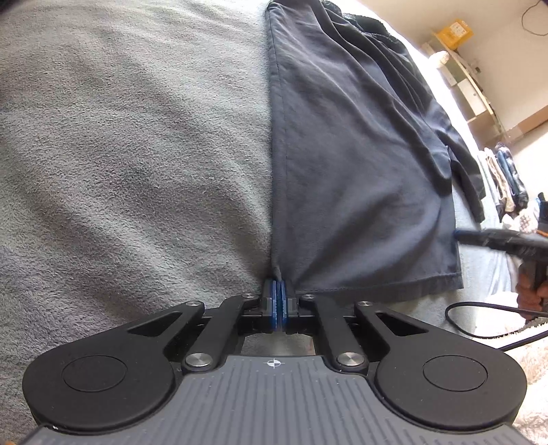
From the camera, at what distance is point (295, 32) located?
0.752 ft

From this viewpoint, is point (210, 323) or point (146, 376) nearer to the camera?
point (146, 376)

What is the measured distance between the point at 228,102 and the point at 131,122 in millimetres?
68

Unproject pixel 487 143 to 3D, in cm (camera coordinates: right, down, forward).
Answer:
(152.0, -59.0, 130.6)

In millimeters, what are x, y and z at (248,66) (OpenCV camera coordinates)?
(-22, -131, 181)

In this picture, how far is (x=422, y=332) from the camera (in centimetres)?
6.9

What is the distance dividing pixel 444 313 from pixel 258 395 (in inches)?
11.12

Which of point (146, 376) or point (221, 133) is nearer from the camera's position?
point (146, 376)

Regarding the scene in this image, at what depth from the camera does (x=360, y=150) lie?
215 millimetres

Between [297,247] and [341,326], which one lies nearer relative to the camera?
[341,326]

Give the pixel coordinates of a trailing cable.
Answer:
(484, 304)

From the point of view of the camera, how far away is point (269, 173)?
0.158m

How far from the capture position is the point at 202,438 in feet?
0.115

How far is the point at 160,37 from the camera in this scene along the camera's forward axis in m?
0.143

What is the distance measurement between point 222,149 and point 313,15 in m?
0.266

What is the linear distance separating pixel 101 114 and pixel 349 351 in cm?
15.7

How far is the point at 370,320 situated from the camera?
0.078 m

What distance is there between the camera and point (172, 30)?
0.494 feet
